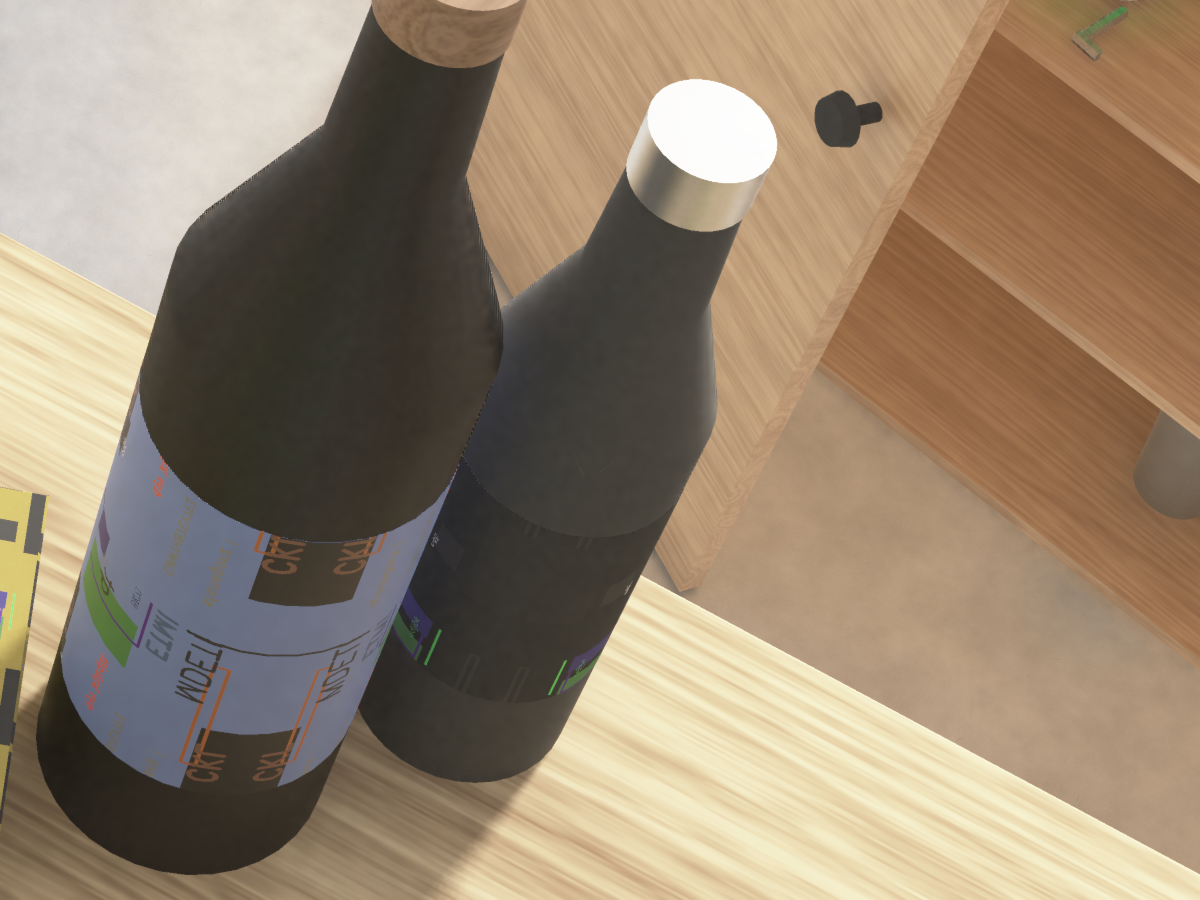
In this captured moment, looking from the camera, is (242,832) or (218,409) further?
(242,832)

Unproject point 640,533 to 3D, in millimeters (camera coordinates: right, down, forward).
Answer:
(10, 20, 908)

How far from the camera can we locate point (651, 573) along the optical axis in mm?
2070

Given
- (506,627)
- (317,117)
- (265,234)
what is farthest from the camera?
(317,117)

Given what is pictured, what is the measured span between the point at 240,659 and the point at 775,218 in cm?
104.9

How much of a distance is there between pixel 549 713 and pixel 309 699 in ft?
0.321

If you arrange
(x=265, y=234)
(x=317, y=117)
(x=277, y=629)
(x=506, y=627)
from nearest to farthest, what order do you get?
(x=265, y=234) < (x=277, y=629) < (x=506, y=627) < (x=317, y=117)

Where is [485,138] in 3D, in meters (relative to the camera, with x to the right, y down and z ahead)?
(-0.066, -0.179, 2.144)

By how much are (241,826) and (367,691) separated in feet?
0.215

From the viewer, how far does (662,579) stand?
207.0 cm

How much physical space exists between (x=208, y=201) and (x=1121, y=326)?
0.524 metres

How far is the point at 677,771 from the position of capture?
100.8 cm

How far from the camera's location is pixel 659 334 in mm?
860

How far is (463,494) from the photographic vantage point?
908 mm

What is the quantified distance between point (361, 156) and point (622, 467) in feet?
0.460

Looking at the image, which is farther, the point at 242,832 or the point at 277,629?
the point at 242,832

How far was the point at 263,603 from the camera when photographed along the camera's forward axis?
85.1cm

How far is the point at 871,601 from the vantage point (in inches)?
82.73

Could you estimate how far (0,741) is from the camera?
903 mm

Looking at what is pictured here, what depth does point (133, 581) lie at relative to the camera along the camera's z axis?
869 millimetres

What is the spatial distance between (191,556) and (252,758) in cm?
7.8

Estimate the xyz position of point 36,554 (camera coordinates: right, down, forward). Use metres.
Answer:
(-0.142, 0.026, 0.938)

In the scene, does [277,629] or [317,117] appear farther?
[317,117]
